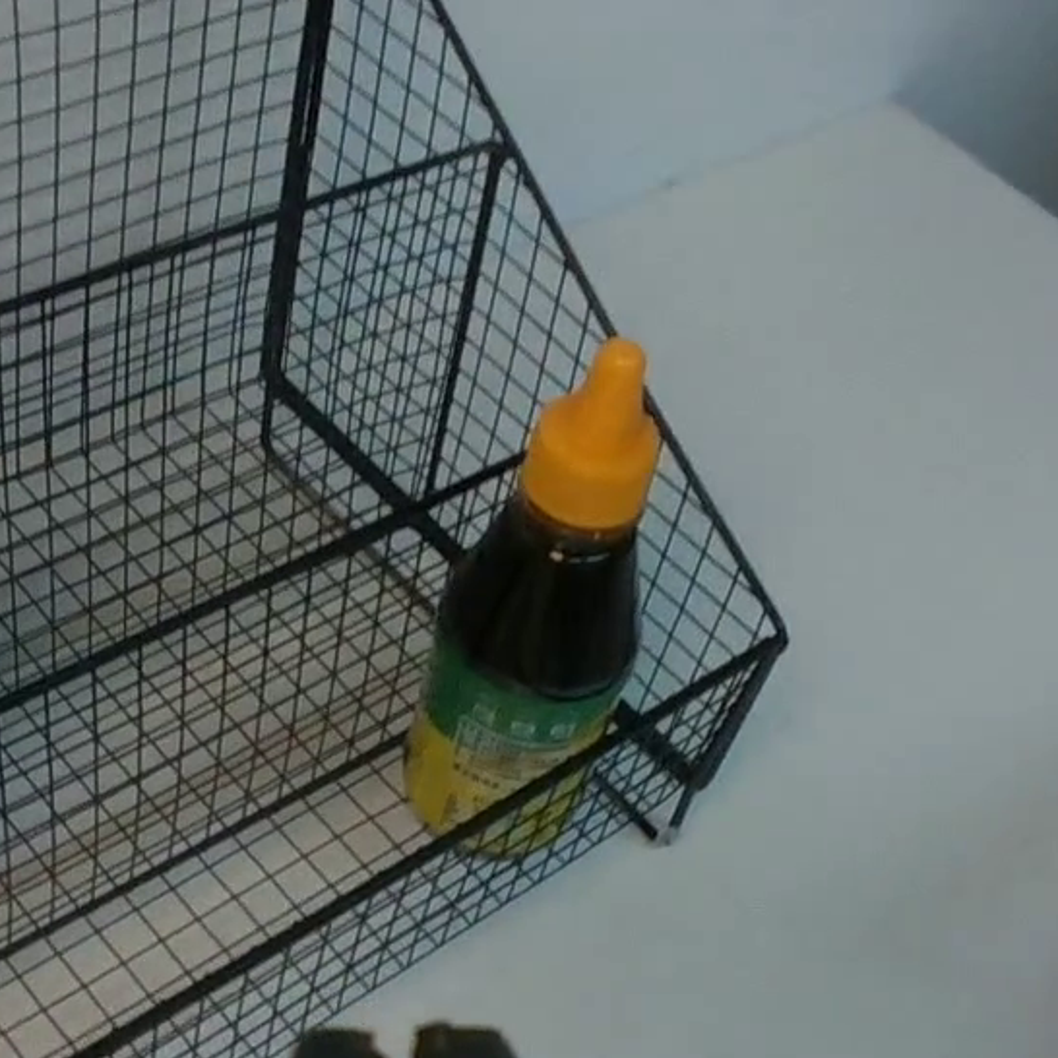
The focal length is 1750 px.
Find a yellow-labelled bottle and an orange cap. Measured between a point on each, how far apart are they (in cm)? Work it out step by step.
Yellow-labelled bottle: pixel (539, 607), depth ≈ 45.4 cm
Orange cap: pixel (590, 448), depth ≈ 42.5 cm
Difference across the image ≈ 3.8 cm
Depth difference = 45.4 - 42.5 = 2.9 cm
Distance = √(difference across the image² + depth difference²) = √(3.8² + 2.9²) = 4.8 cm
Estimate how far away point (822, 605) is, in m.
0.661
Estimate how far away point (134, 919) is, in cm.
53.2
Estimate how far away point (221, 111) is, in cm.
58.8
